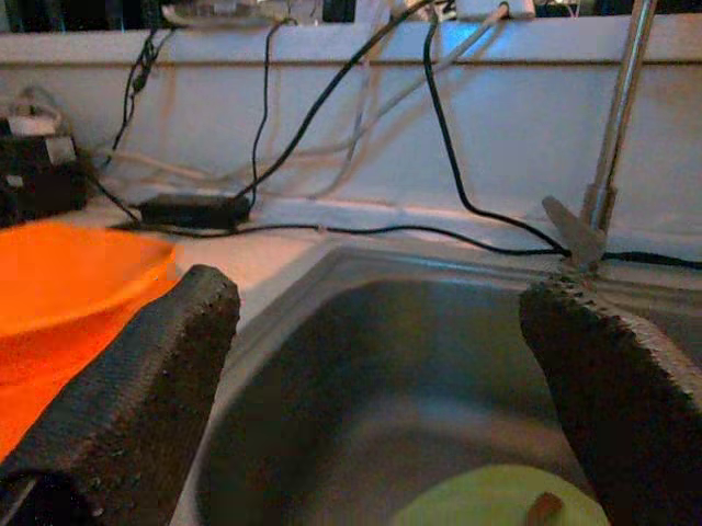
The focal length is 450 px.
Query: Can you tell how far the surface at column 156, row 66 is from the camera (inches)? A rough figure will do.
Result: 23 inches
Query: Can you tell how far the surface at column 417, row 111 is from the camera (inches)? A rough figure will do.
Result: 19 inches
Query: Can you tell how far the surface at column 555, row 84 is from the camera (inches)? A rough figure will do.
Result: 17 inches
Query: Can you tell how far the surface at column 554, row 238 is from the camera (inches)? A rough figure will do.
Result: 19 inches
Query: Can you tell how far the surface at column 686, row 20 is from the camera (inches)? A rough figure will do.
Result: 15 inches
